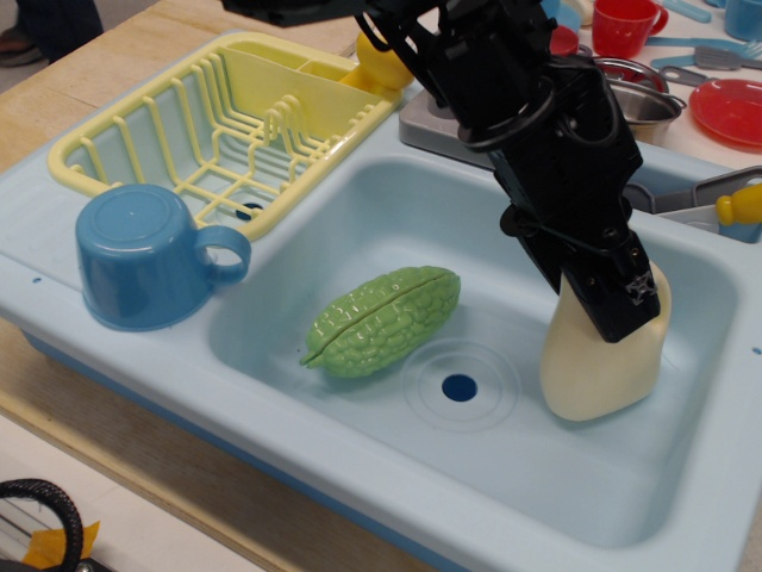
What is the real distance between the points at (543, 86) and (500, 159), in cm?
3.0
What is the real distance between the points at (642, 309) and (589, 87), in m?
0.097
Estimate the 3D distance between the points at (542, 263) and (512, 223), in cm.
2.4
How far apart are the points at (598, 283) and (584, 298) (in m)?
0.012
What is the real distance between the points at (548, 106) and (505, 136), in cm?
1.9
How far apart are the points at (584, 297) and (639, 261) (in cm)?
2.5
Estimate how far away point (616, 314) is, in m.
0.299
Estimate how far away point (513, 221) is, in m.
0.324
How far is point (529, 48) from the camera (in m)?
0.249
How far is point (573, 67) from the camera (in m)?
0.268
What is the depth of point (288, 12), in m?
0.221
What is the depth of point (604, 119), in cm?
26.9
